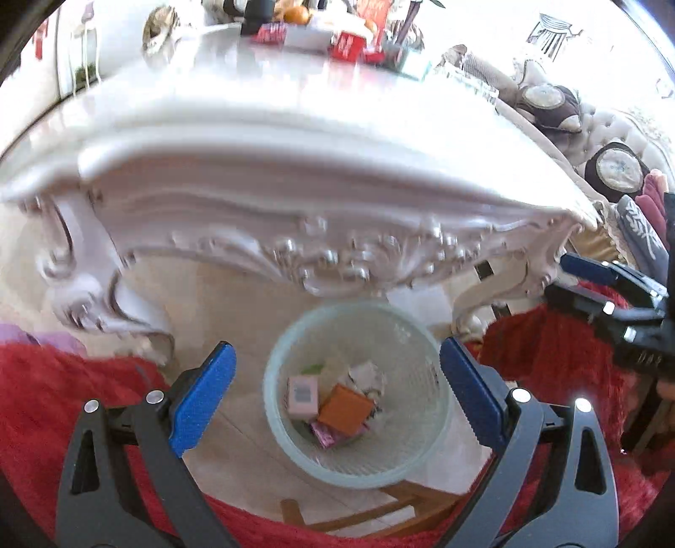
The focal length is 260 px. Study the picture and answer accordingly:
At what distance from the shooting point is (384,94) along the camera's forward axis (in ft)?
0.567

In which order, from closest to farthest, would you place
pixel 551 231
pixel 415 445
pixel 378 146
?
pixel 378 146
pixel 415 445
pixel 551 231

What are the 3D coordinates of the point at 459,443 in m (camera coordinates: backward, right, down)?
(-0.474, 0.296, 0.409)

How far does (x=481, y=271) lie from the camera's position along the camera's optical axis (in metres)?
0.808

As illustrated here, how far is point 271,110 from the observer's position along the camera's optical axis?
0.110 m

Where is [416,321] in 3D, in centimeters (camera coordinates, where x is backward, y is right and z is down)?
(-35.6, 11.4, 6.8)

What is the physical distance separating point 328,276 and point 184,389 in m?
0.205

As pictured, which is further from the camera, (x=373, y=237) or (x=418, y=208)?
(x=373, y=237)

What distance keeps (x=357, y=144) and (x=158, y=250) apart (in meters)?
0.205

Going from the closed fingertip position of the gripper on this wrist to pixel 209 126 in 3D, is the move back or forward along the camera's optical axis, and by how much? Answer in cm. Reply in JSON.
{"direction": "back", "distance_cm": 2.8}

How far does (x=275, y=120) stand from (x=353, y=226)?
0.382ft

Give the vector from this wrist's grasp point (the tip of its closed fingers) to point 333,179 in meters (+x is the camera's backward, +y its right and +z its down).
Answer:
(-0.011, -0.001, -0.089)

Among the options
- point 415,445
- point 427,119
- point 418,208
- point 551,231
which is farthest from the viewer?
point 551,231

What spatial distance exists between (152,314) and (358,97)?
0.380 metres

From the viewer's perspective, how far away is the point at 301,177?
13.9cm

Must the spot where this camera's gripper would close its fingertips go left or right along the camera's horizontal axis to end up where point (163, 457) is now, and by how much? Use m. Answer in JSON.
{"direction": "left", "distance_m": 0.041}

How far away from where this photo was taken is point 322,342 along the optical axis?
15.01 inches

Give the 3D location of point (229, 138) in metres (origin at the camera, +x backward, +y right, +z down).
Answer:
(-0.107, -0.052, -0.066)

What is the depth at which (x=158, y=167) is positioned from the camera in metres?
0.113

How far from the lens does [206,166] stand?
4.75 inches

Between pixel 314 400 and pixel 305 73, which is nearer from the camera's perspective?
pixel 305 73

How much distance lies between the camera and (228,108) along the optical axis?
0.105 metres

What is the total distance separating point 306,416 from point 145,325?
0.267 m

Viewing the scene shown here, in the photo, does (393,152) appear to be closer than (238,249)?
Yes

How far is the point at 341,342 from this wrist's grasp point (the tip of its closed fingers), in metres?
0.277

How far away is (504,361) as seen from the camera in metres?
0.382

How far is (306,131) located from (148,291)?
59.2cm
